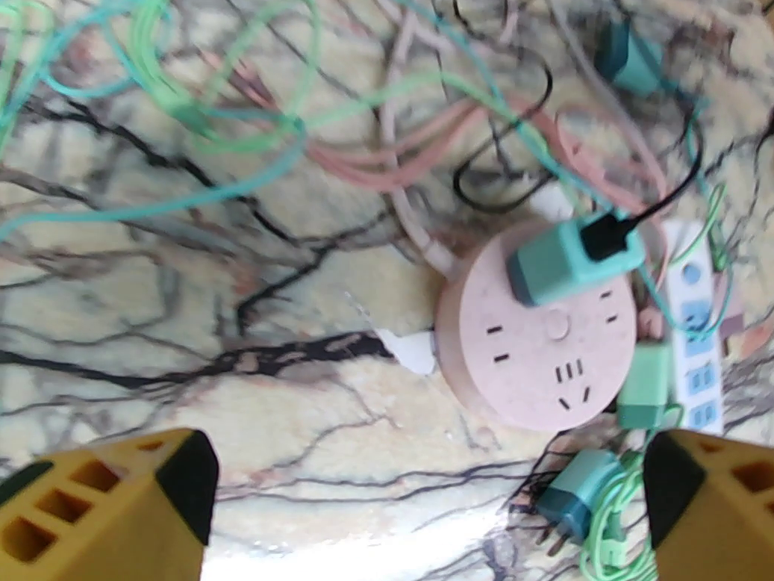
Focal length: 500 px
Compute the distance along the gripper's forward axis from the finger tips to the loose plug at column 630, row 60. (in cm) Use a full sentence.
The gripper's remaining advance to be level with the loose plug at column 630, row 60 is 25.4 cm.
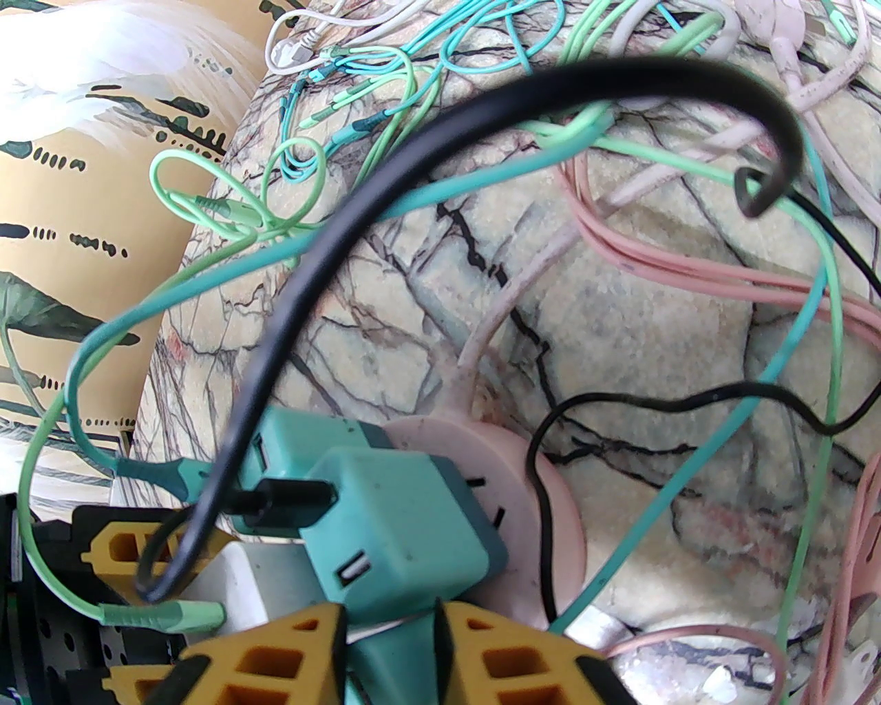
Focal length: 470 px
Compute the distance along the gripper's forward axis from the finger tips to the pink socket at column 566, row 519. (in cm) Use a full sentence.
The gripper's remaining advance to be level with the pink socket at column 566, row 519 is 3.1 cm.
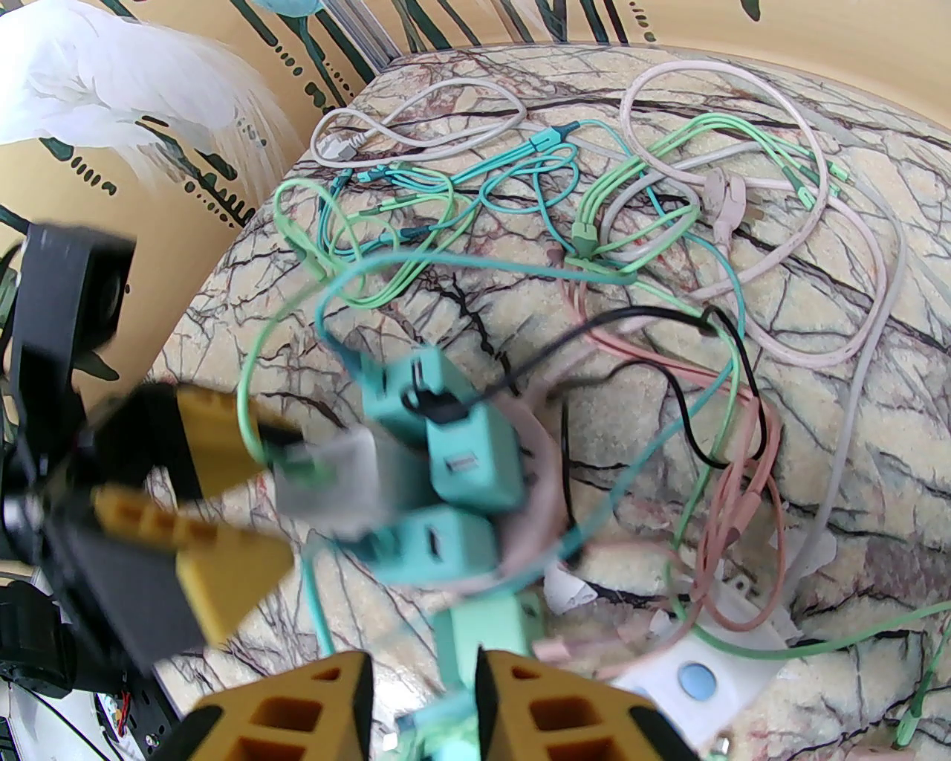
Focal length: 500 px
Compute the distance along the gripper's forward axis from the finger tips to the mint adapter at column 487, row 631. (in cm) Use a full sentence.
The gripper's remaining advance to be level with the mint adapter at column 487, row 631 is 6.3 cm.
